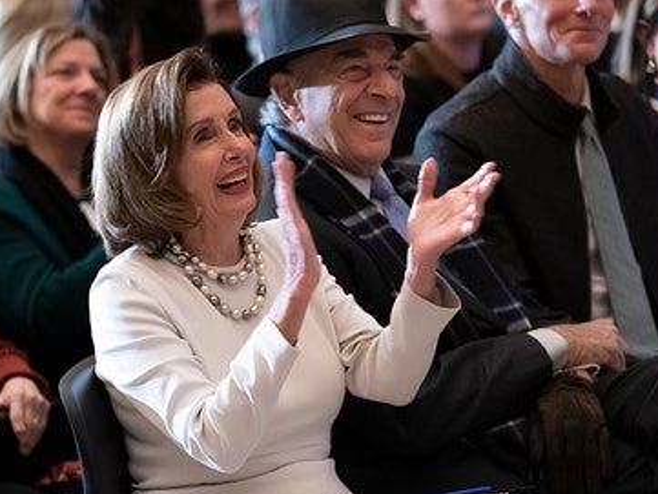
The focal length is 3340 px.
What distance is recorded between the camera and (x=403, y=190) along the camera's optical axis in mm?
7027

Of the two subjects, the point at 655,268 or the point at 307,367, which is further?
the point at 655,268

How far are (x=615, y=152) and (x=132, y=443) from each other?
225 cm

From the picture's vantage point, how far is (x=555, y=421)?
636 cm

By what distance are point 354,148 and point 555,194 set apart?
0.87 metres

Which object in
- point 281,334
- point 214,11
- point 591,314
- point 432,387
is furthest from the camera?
point 214,11

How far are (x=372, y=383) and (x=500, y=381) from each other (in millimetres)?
608

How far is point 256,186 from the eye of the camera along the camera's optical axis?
599cm

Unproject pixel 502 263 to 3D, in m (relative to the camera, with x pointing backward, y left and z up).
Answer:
(-7.18, -0.37, -0.04)

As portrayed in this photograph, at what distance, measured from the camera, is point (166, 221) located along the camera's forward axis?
5.64 meters

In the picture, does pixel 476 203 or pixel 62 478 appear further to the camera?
pixel 62 478

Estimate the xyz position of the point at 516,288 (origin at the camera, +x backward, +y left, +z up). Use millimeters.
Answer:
(-7026, -395, -88)

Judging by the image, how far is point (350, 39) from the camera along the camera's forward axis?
22.0 feet

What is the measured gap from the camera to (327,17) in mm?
6647

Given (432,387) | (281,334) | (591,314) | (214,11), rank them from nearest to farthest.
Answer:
(281,334) < (432,387) < (591,314) < (214,11)

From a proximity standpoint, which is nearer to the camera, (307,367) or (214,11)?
(307,367)

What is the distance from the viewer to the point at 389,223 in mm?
6672

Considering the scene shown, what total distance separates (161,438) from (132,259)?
0.32m

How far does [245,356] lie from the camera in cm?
517

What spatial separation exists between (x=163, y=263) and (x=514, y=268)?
1653mm

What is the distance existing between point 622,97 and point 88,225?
1.46 metres

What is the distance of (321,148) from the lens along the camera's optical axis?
6776 mm

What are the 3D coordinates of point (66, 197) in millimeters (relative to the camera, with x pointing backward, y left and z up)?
(-8421, 663, 124)
